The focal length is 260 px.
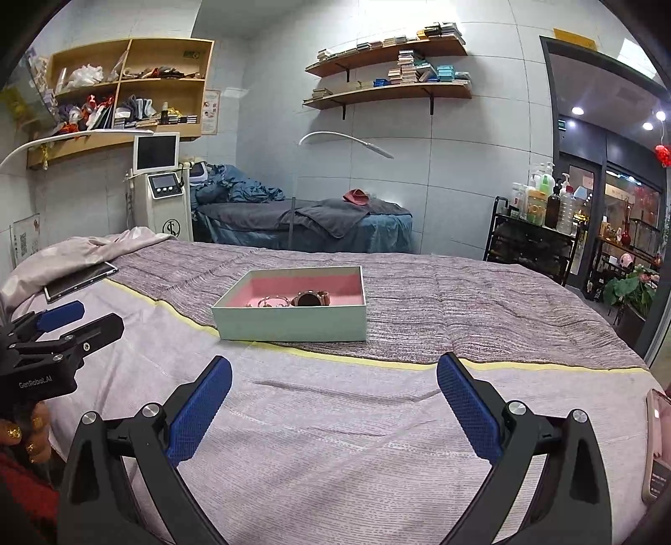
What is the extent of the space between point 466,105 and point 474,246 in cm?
83.6

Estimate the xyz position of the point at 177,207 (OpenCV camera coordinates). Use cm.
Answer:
(-100.9, -47.8, 136.9)

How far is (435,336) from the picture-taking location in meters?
0.301

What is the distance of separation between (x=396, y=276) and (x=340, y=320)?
23.1 centimetres

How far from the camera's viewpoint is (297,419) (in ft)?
0.626

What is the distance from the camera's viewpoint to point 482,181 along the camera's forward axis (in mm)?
1167

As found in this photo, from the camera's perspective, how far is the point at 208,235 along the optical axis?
1.750 m

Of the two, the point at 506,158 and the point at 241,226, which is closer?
the point at 506,158

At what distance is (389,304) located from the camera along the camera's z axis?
0.395 meters

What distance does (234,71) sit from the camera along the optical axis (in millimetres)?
2148

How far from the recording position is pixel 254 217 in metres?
1.379

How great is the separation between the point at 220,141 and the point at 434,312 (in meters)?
3.054

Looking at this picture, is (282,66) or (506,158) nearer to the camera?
(506,158)

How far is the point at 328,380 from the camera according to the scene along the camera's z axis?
0.792 ft

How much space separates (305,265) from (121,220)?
5.421 ft

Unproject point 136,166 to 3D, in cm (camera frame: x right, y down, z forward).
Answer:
(-127.9, -74.9, 115.7)

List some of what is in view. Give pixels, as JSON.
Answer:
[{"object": "phone", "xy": [656, 445]}]

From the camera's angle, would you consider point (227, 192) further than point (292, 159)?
No
